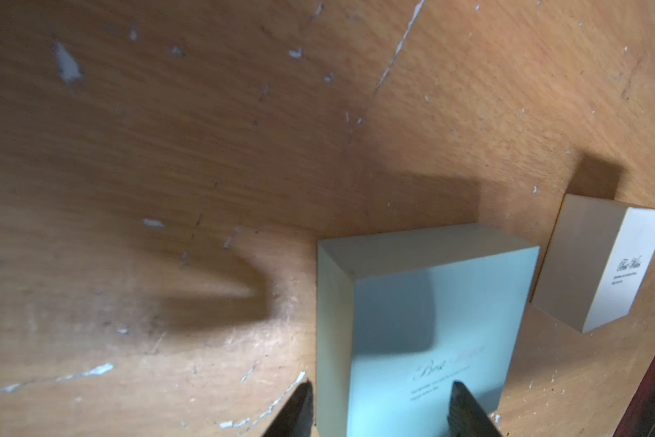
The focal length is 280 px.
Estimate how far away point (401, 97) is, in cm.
11.1
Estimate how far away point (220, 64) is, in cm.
8.0
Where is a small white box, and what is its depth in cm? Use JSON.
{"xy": [607, 235], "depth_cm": 17.4}
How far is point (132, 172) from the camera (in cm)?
7.8
